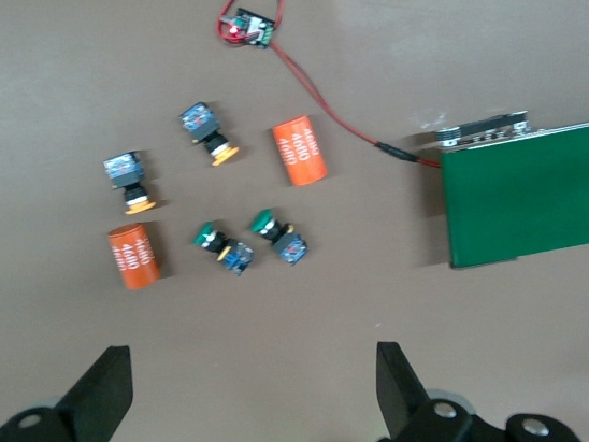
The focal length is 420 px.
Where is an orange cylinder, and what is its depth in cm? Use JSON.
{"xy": [295, 137], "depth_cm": 51.2}
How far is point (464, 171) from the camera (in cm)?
49.8
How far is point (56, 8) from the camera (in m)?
0.51
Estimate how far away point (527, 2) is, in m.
0.52
